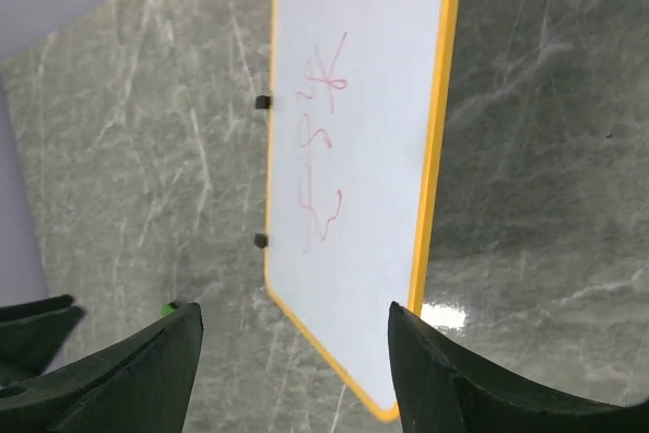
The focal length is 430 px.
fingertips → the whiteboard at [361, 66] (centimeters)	17.9
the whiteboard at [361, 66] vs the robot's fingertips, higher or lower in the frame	higher
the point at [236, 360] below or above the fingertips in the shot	below
